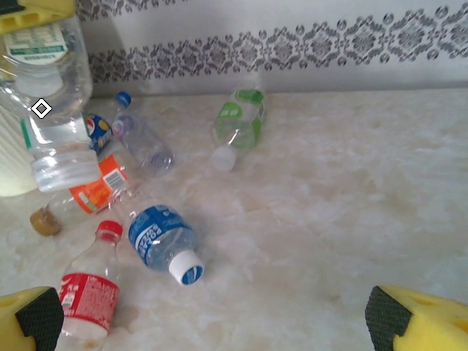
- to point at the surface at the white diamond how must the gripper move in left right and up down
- You'd go 10.7 centimetres to the left and 3.0 centimetres up.
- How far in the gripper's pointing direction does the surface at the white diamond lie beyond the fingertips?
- Looks like 12.7 centimetres.
